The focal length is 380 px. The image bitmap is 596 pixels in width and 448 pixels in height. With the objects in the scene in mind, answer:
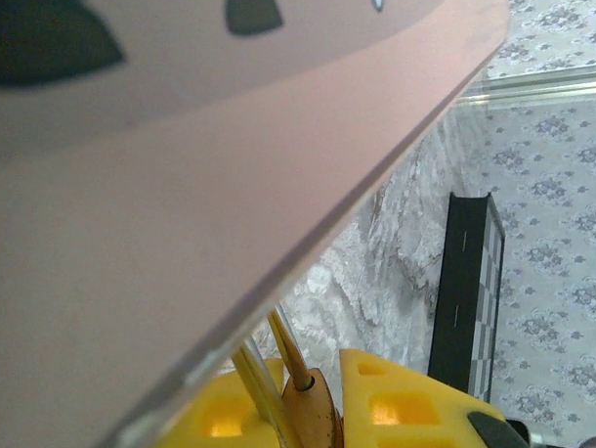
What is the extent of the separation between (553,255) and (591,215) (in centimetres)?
8.5

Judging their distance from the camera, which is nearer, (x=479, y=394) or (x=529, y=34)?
(x=479, y=394)

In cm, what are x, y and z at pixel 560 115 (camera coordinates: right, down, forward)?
(45.8, -18.8, 64.8)

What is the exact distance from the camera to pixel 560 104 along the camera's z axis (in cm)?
65.3

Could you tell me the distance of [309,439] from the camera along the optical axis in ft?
0.235

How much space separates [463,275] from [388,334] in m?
0.155

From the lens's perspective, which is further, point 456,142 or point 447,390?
point 456,142

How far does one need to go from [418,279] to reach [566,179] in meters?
0.446

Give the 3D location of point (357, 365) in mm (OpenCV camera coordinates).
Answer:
(12, 29, 78)

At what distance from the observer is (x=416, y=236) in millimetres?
338

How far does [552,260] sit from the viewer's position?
23.58 inches

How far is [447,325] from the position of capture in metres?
0.395

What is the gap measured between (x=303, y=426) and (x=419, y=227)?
0.958ft

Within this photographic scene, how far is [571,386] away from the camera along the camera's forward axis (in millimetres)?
543

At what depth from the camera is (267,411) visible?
0.202 feet

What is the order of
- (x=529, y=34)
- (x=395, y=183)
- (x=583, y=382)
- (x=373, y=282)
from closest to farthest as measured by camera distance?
(x=373, y=282) → (x=395, y=183) → (x=583, y=382) → (x=529, y=34)

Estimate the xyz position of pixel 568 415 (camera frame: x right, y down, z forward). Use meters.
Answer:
(0.387, 0.274, 0.535)

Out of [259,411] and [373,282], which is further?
[373,282]

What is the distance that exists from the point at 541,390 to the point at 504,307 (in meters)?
0.129

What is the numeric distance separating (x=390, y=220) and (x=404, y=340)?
0.115m

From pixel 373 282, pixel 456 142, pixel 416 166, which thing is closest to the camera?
pixel 373 282

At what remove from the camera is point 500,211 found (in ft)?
2.163

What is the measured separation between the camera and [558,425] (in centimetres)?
54.1
